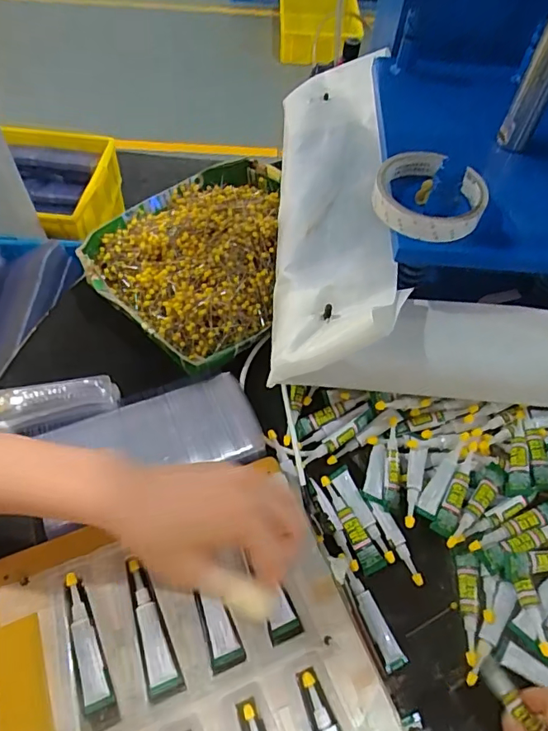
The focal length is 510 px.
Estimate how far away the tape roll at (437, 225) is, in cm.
40.7
